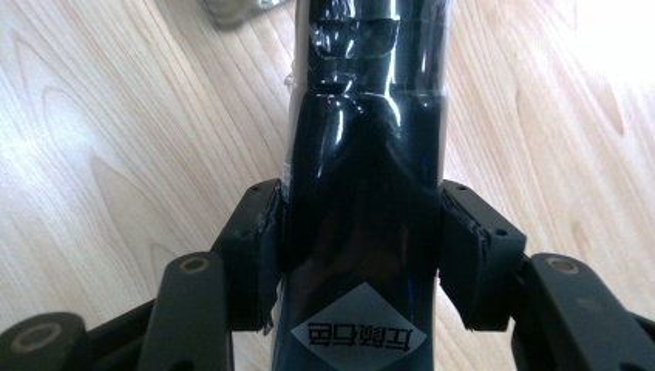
- is point (227, 187) behind the glossy black bottle near (363, 192) depth-wise
Options: Yes | No
- Yes
- please estimate depth for point (166, 254)
Options: 10.0 cm | 65.4 cm | 18.7 cm | 34.9 cm
- 18.7 cm
- In this picture, how far from the camera is point (81, 266)?
Options: 32.0 cm | 18.3 cm
- 18.3 cm
- Where along the depth axis is point (122, 198), counting from the camera?
Options: 10.0 cm | 33.3 cm | 60.8 cm | 18.2 cm
- 18.2 cm
- What's the camera's distance to point (487, 169)?
Options: 20.0 cm | 30.8 cm
- 20.0 cm
